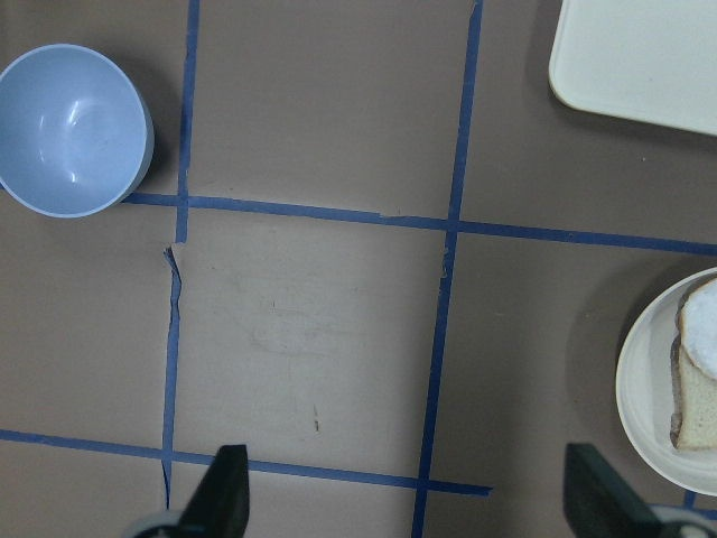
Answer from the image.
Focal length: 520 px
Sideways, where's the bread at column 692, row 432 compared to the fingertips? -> right 26.8cm
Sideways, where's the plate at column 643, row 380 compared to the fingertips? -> right 23.2cm
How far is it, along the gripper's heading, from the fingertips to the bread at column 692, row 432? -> approximately 27.2cm
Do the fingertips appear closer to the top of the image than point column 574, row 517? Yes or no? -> yes
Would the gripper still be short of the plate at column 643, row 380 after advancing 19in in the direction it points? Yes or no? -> no
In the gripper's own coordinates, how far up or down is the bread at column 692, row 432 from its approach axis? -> down 11.1cm
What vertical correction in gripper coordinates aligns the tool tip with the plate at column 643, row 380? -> down 7.1cm
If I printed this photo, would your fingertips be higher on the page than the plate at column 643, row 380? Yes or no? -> no
